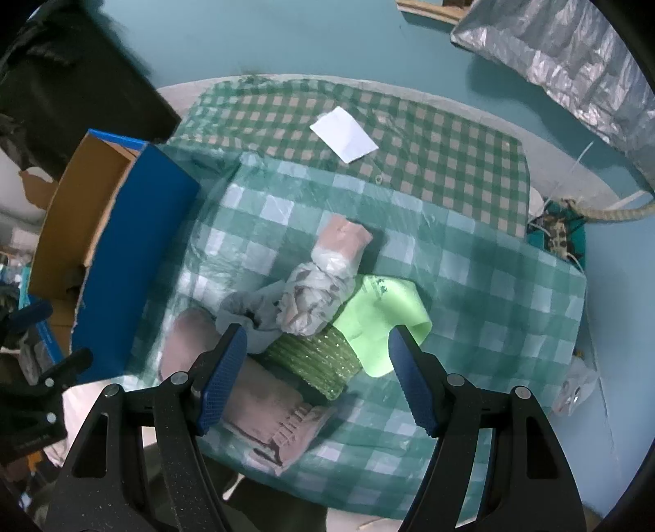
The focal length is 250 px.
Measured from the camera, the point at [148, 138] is 875 millimeters away.
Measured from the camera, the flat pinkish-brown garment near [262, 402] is 199 millimeters away.
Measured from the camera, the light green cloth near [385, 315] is 225 millimeters away.
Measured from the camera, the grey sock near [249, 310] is 223 millimeters away.
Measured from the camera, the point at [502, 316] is 225 millimeters away.
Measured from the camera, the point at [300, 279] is 217 millimeters away.
